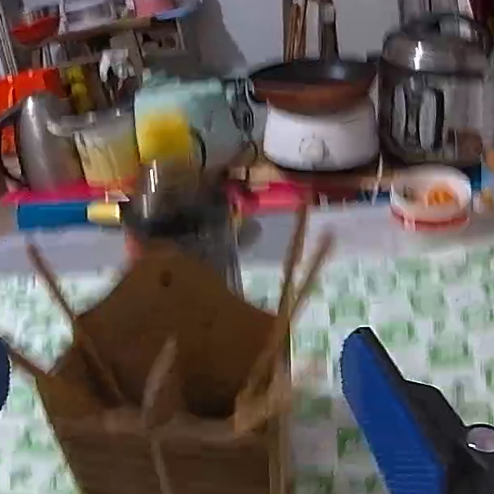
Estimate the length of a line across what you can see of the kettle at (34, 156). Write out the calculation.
Actual size ≈ 21.6 cm
Edge pixels: (23, 98), (41, 190)
Apparent size = √((41 - 23)² + (190 - 98)²) = 94 px
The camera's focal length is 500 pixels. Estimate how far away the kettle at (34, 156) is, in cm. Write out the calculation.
Depth = focal length × actual size / apparent size = 500 × 21.6 / 94 = 114.9 cm
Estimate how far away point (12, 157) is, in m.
1.181
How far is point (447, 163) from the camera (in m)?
0.789
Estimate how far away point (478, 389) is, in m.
0.355
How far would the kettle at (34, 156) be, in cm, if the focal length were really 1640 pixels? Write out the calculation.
Depth = focal length × actual size / apparent size = 1640 × 21.6 / 94 = 376.9 cm
